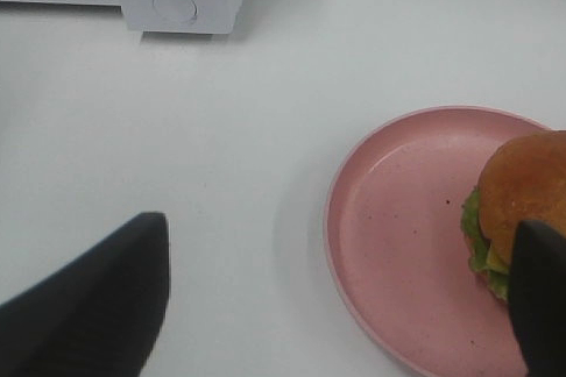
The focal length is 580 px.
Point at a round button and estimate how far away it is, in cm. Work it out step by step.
Location: (174, 5)
Endpoints: (153, 6), (196, 6)
Span in pixels = 196 − 153 = 43 px
True span ≈ 3.5 cm
Distance from the camera = focal length × true span / span in pixels = 580 × 3.5 / 43 = 47.2 cm
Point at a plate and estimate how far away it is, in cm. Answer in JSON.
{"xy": [396, 249], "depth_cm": 37.4}
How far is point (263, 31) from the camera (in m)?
0.52
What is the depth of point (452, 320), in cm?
34.2
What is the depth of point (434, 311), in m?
0.35
